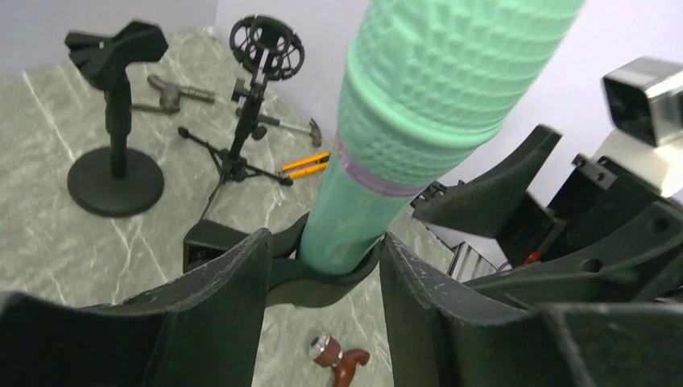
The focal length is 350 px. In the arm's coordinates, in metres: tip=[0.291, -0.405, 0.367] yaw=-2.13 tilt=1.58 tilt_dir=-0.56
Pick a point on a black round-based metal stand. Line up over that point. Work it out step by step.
Black round-based metal stand: at (109, 197)
Spot straight below the gripper: (195, 385)
Offset right in the picture ≈ -0.161 m
Offset up in the picture ≈ 0.193 m
Picture right, in the arm's axes = (cos(yaw), sin(yaw)) = (cos(-2.13), sin(-2.13)) = (-0.531, -0.848)
Picture up, in the arm's axes = (-sin(yaw), cos(yaw)) = (0.848, -0.531)
Move = offset right × picture right + offset up × picture up = -0.161 × (-0.531, -0.848) + 0.193 × (0.848, -0.531) = (0.249, 0.034) m
Goal = tip + move = (0.291, -0.405) + (0.249, 0.034) = (0.540, -0.371) m
Length of the move = √(0.249² + 0.034²) = 0.251 m
Lined up to begin with (within 0.02 m)? 0.251 ≥ 0.02, so no
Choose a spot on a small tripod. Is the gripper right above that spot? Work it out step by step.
Small tripod: at (269, 46)
Spot straight below the gripper: (195, 385)
Offset right in the picture ≈ -0.037 m (measured parallel to the ground, though from here the point appears right of the landing spot)
Offset up in the picture ≈ 0.349 m
Picture right, in the arm's axes = (cos(yaw), sin(yaw)) = (cos(-2.13), sin(-2.13)) = (-0.531, -0.848)
Picture up, in the arm's axes = (-sin(yaw), cos(yaw)) = (0.848, -0.531)
Move = offset right × picture right + offset up × picture up = -0.037 × (-0.531, -0.848) + 0.349 × (0.848, -0.531) = (0.316, -0.154) m
Goal = tip + move = (0.291, -0.405) + (0.316, -0.154) = (0.607, -0.559) m
Length of the move = √(0.316² + (-0.154)²) = 0.352 m
Lined up (within 0.02 m)? 0.352 ≥ 0.02, so no
